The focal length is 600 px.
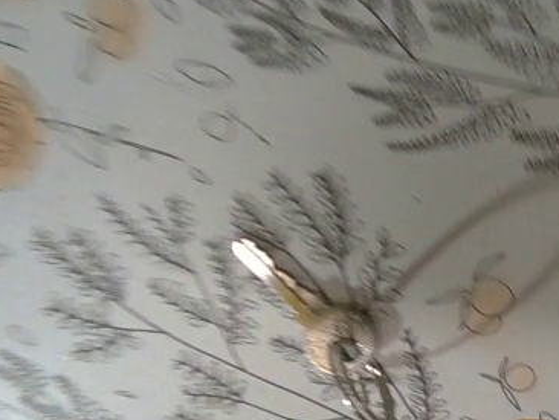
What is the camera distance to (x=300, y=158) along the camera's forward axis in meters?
0.128

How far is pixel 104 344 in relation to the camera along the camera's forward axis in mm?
151

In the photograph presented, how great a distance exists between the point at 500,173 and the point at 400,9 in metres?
0.038

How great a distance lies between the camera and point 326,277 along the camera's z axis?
0.434ft

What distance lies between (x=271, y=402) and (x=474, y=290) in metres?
0.056

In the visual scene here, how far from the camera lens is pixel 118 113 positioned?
0.445ft

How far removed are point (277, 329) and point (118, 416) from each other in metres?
0.050

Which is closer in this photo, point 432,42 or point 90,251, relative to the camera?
point 432,42

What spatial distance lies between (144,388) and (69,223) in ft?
0.144

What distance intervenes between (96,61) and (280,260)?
0.058 m

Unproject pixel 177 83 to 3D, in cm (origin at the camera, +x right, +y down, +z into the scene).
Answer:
(-2.1, -2.7, 13.1)

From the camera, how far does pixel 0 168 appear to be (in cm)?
14.6

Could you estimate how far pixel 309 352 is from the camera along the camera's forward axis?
0.451 feet

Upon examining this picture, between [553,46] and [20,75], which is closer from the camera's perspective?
[553,46]

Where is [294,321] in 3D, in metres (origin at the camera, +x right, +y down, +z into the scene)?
(0.004, 0.026, 0.137)

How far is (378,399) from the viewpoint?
0.136m

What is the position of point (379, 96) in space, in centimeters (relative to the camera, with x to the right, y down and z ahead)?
(2.0, -2.3, 12.0)

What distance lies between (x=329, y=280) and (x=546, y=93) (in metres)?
0.060

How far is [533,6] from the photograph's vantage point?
0.357ft

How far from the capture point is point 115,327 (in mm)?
149
